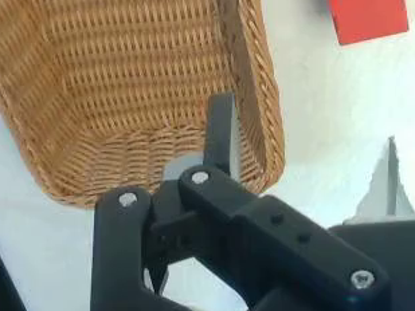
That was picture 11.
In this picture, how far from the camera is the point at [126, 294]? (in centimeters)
15.1
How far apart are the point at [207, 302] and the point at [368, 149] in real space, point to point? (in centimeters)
26.4
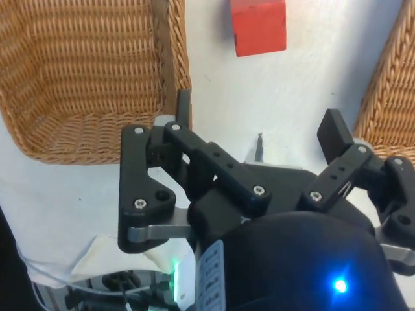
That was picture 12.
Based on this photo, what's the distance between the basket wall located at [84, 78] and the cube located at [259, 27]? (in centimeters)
20.2
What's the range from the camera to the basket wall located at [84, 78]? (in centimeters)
43.9
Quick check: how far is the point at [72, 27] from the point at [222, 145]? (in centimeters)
22.5
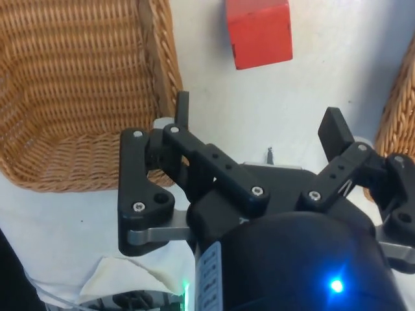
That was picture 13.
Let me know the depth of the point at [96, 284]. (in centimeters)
65.0
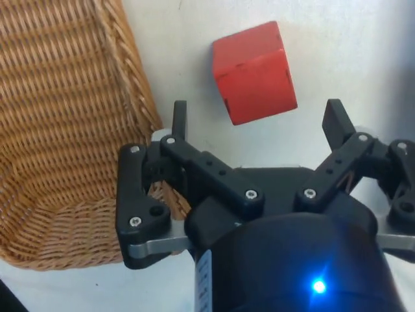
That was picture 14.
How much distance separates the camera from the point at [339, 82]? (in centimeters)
31.6
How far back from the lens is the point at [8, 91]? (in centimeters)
31.5
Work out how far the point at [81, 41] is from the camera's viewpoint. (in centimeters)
28.8
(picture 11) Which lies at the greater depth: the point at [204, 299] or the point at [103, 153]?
point at [204, 299]
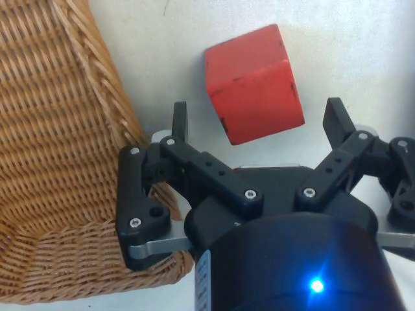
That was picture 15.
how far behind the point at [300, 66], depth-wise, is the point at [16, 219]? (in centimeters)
8.5
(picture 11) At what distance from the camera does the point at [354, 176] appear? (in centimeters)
70.2
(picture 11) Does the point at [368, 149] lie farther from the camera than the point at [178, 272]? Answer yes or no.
no
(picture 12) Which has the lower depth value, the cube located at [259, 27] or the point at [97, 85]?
cube located at [259, 27]
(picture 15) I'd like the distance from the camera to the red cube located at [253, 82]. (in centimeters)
21.9
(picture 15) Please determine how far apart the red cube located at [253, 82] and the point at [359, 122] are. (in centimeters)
12.2
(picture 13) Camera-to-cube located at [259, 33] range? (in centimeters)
31.1
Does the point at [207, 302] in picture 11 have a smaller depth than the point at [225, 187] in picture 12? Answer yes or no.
no
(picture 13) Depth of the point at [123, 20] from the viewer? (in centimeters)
34.6
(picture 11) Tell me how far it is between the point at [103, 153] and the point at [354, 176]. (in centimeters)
21.3
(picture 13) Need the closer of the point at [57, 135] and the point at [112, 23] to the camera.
point at [112, 23]
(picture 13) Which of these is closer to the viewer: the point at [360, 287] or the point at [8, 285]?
point at [360, 287]
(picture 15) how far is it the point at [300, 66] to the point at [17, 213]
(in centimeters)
26.6
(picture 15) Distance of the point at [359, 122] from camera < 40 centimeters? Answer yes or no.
yes
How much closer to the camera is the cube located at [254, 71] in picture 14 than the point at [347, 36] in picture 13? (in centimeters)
10.6
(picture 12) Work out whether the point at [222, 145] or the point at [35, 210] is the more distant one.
point at [35, 210]
